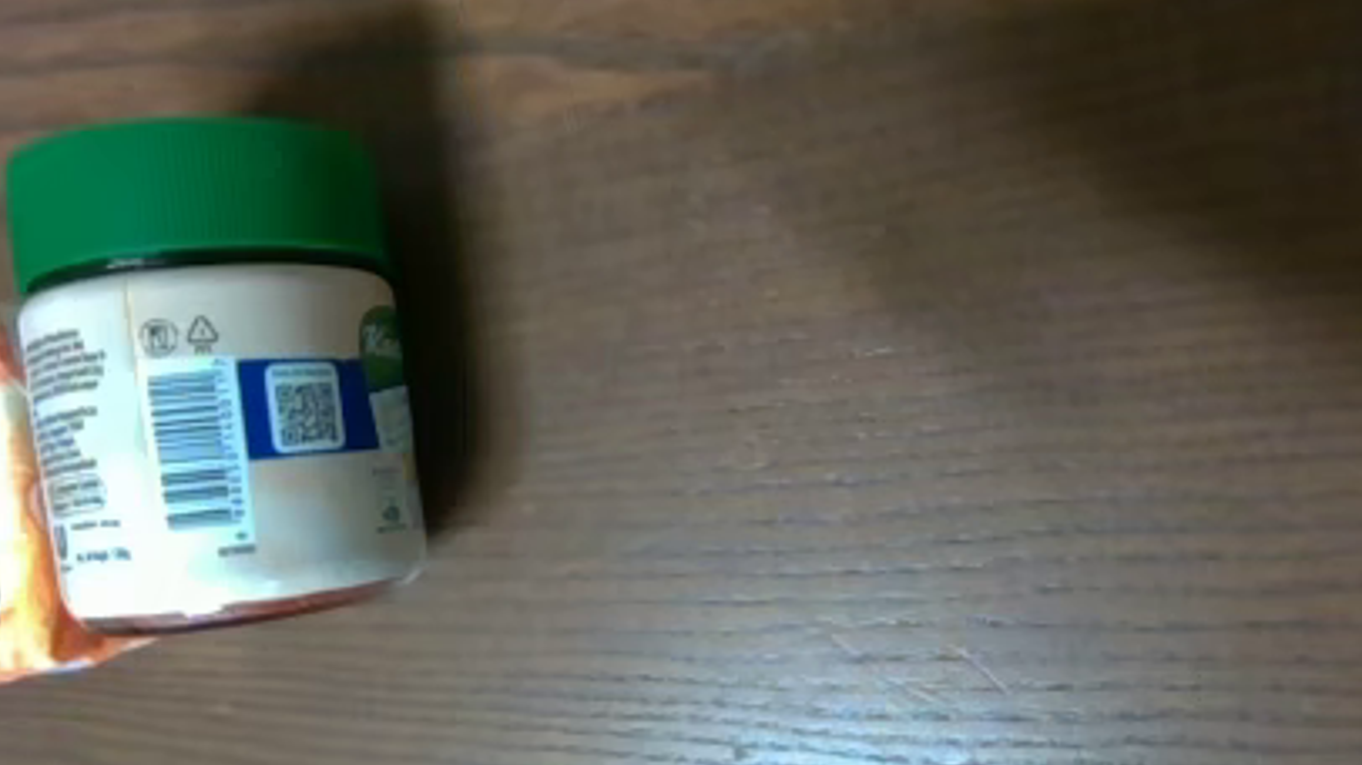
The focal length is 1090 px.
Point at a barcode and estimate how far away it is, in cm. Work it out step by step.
Position in the image: (189, 390)
Endpoints: (188, 371), (207, 528)
Size in the image = √((207 − 188)² + (528 − 371)²) = 158 px
Actual size ≈ 2.6 cm
Distance from the camera = focal length × actual size ÷ size in the image = 1090 × 2.6 ÷ 158 = 17.9 cm
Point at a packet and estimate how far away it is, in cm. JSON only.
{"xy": [25, 639], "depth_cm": 21.1}
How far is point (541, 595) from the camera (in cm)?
22.8
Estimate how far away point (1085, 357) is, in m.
0.185
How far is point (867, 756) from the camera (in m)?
0.207
